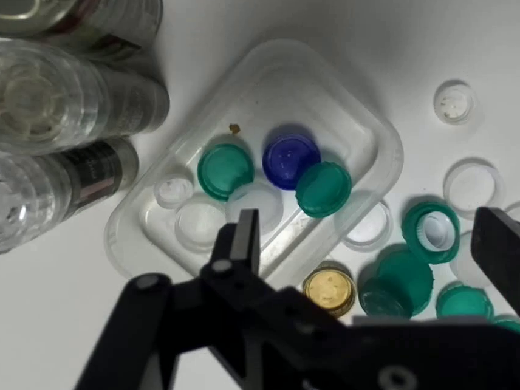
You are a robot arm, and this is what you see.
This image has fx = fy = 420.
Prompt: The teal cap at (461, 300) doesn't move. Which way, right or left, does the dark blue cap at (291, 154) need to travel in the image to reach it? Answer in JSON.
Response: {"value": "right"}

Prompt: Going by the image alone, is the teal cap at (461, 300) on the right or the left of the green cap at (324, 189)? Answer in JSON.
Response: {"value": "right"}

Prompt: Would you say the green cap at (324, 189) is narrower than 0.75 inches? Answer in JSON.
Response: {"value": false}

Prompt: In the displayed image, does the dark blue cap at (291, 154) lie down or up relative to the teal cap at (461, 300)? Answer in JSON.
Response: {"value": "up"}

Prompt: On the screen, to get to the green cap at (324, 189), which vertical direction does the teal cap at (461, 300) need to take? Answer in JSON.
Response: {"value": "up"}

